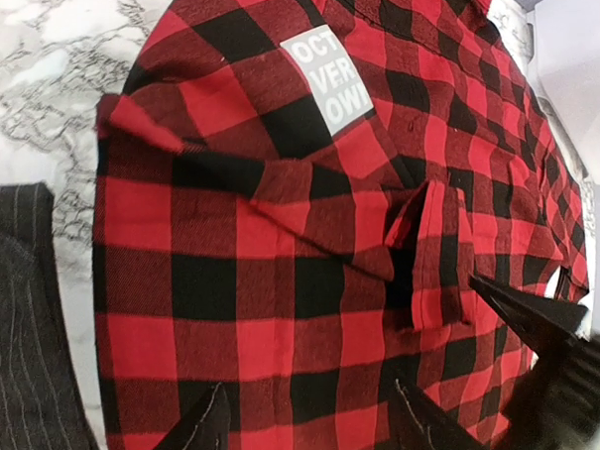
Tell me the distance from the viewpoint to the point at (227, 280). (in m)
~0.19 meters
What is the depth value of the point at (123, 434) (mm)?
~160 millimeters
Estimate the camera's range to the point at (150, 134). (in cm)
~14 centimeters
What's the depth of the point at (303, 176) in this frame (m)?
~0.19 meters
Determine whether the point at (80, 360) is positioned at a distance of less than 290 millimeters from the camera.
yes
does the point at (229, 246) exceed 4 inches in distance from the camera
yes
